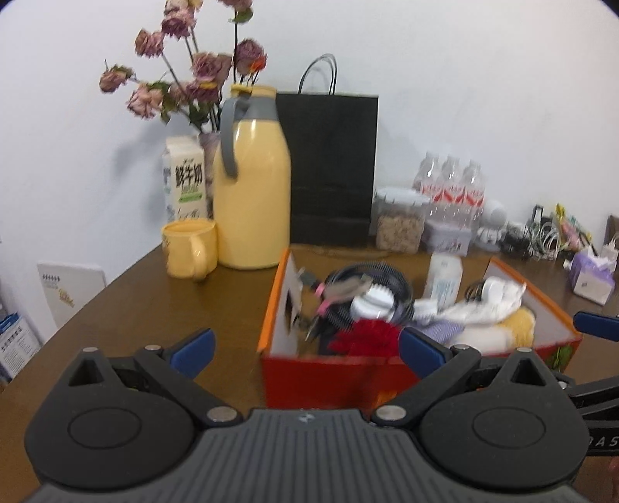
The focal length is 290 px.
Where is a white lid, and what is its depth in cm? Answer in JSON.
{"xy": [373, 302], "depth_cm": 25.0}
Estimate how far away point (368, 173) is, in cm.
55.7
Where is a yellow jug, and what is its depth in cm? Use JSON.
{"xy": [252, 194], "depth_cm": 44.2}
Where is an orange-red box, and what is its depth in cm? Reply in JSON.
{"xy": [329, 381], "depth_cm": 19.1}
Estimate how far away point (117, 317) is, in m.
0.321
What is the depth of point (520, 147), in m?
0.610
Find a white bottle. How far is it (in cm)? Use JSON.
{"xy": [445, 277], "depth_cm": 30.8}
